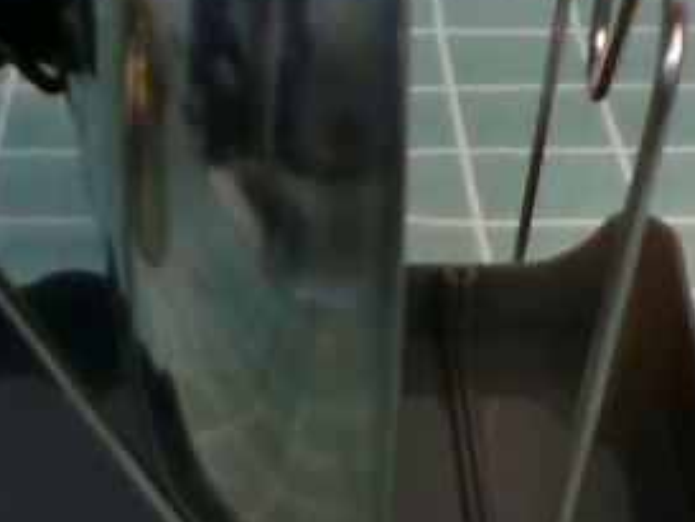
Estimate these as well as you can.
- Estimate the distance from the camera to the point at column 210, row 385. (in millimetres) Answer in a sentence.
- The distance between the lens and the point at column 210, row 385 is 218 mm.
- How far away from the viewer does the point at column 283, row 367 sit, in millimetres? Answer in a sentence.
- The camera sees the point at column 283, row 367 at a depth of 209 mm.
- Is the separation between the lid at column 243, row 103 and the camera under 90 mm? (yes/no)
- no
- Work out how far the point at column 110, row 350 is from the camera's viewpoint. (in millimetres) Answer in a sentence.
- Along the camera's viewing axis, the point at column 110, row 350 is 405 mm out.
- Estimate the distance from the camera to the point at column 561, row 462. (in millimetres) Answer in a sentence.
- The point at column 561, row 462 has a depth from the camera of 380 mm.
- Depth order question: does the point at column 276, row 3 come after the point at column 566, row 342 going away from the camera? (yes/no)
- no
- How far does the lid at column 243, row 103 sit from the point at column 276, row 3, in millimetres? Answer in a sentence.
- The Euclidean distance from the point at column 276, row 3 to the lid at column 243, row 103 measures 14 mm.
